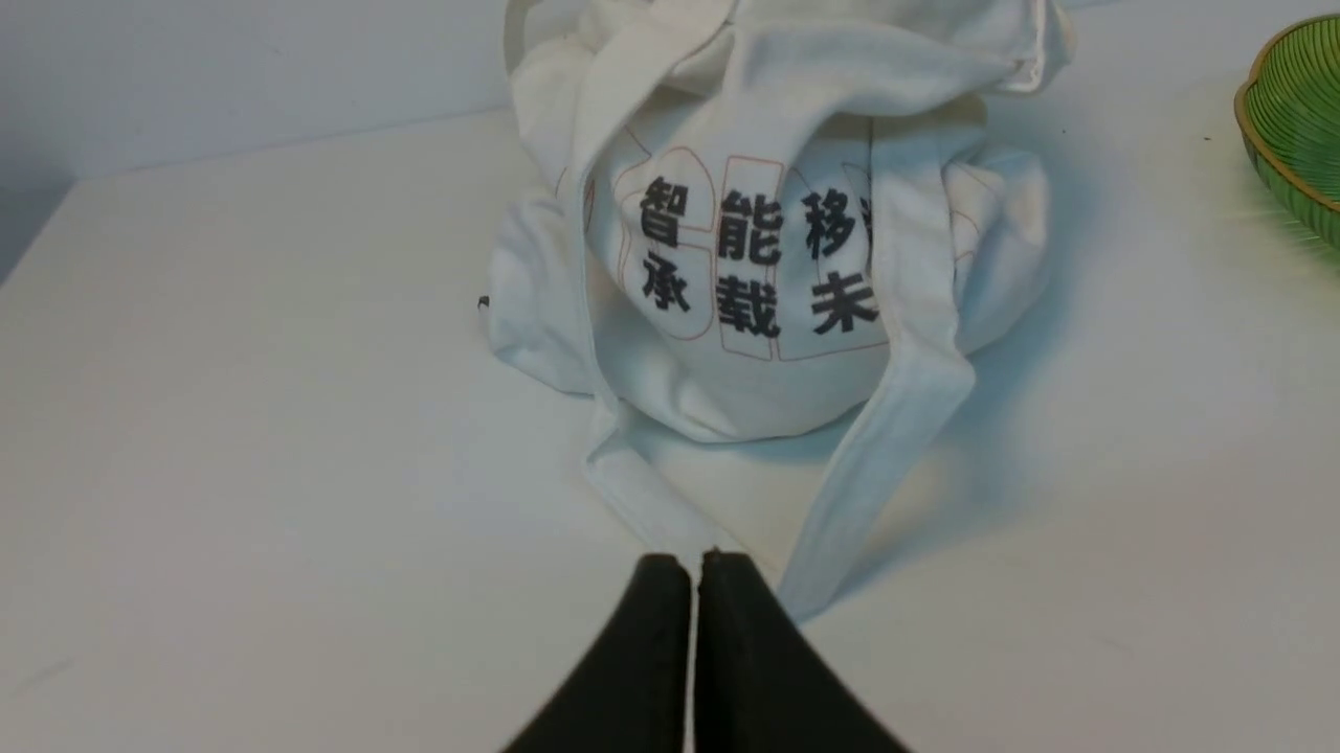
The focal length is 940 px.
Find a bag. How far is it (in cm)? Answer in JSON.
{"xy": [775, 252], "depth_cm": 26.9}
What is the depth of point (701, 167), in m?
0.27
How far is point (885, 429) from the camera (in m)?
0.26
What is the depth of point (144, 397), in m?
0.40
